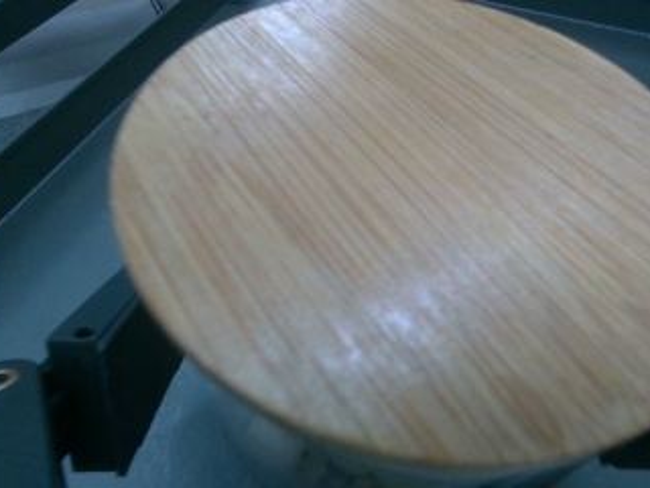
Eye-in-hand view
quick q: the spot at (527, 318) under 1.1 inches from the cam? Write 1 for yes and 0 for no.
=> 0
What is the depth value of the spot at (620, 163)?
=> Looking through the camera, the spot at (620, 163) is about 3.1 inches away.
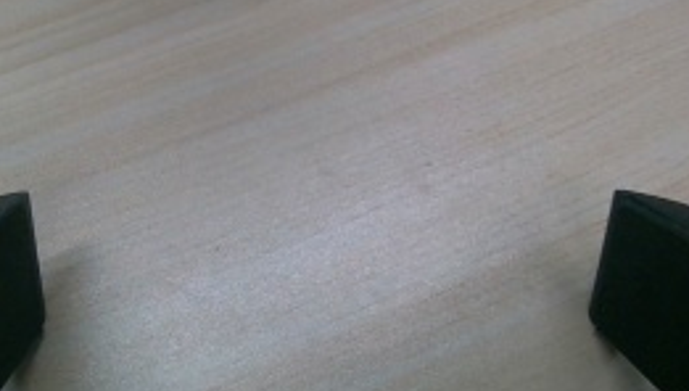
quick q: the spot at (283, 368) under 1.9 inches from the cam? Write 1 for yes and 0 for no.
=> 0
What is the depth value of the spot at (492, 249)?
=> Looking through the camera, the spot at (492, 249) is about 4.8 inches away.
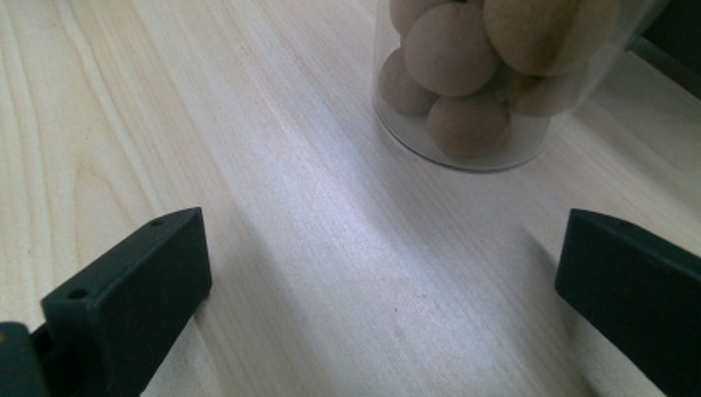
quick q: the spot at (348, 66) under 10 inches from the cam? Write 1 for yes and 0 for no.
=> 1
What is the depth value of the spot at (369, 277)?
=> Looking through the camera, the spot at (369, 277) is about 4.3 inches away.
